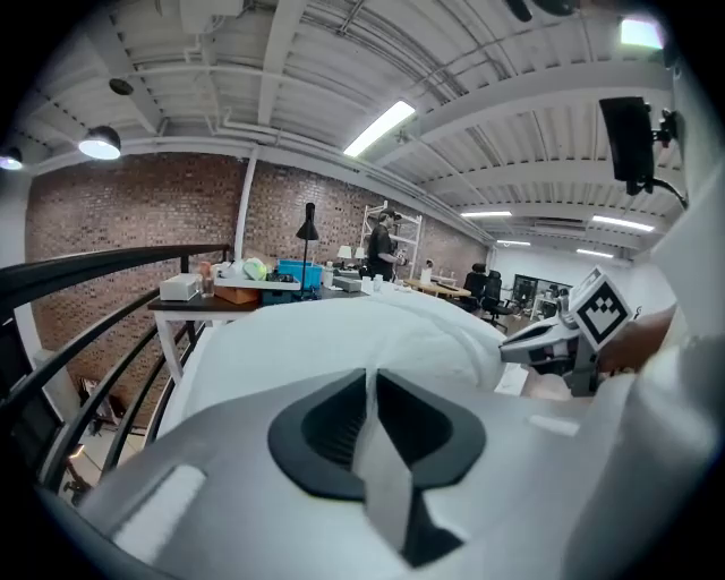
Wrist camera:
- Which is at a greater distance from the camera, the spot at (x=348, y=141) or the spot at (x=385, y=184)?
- The spot at (x=385, y=184) is further away.
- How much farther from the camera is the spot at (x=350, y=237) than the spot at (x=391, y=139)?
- Around 1.02 meters deeper.
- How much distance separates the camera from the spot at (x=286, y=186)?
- Maybe 2.42 meters.
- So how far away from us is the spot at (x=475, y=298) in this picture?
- Close to 2.73 meters.
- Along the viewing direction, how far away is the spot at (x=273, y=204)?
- Somewhere near 2.39 meters.
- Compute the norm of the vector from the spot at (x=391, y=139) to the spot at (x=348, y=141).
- ~0.75 meters
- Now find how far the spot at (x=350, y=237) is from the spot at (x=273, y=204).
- The distance is about 1.49 meters.
